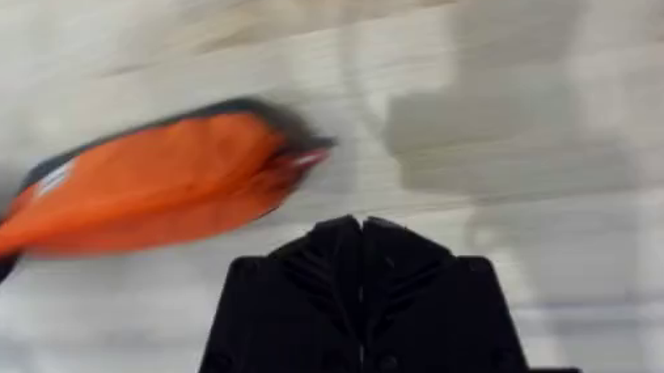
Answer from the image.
i need the depth for the bag at (149, 183)
=> It's 29.2 cm away.
Say the depth of the spot at (195, 359).
=> Somewhere near 44.2 cm.
how far the bag at (149, 183) from the spot at (134, 363)
=> Straight line: 25.1 cm.
Am I right that the spot at (131, 292) is closer to the camera than the spot at (621, 11), or not? (yes/no)
=> No.
Camera-to-spot at (212, 213) range?
=> Maybe 30.6 cm.
which one closer to camera, the spot at (431, 18) or the spot at (63, 325)?
=> The spot at (431, 18), by the look of it.
